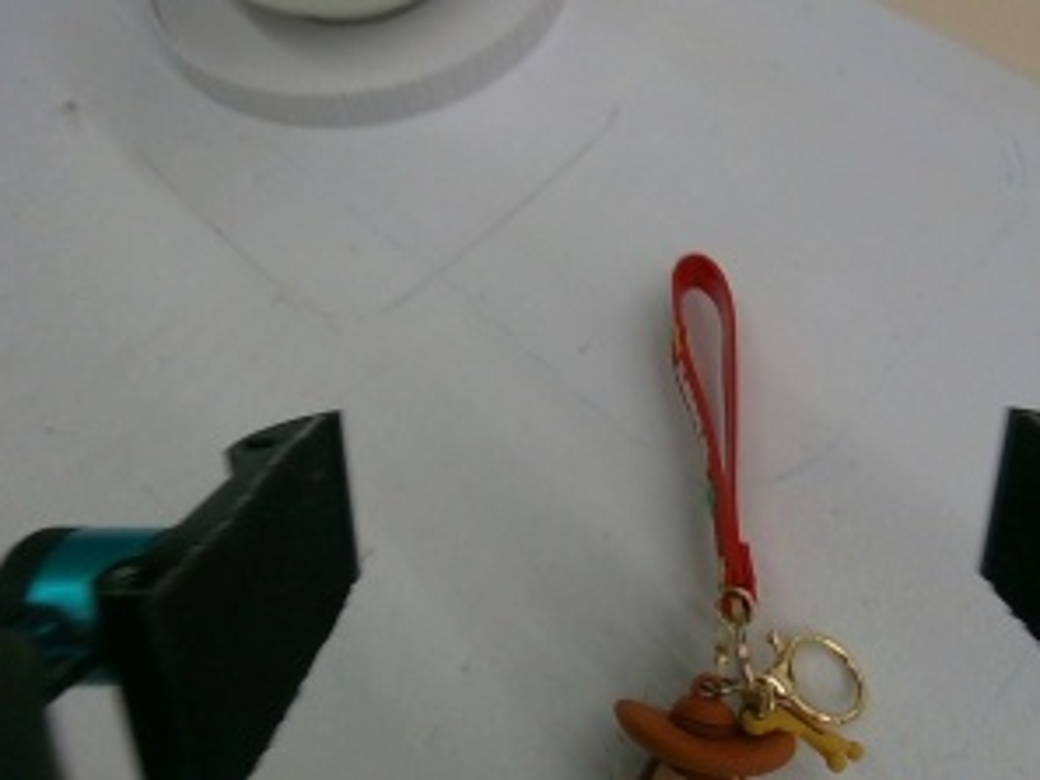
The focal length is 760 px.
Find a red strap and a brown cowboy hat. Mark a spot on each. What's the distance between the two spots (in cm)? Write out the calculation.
Red strap: pixel (698, 274), depth: about 23.3 cm
Brown cowboy hat: pixel (695, 736), depth: about 16.6 cm
Difference in the image plane: about 11.4 cm
Depth difference = 23.3 - 16.6 = 6.7 cm
Total distance = sqrt(difference in the image plane^2 + depth difference^2) = sqrt(11.4^2 + 6.7^2) = 13.2 cm
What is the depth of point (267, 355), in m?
0.239
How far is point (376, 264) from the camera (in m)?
0.253
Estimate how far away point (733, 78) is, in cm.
28.3
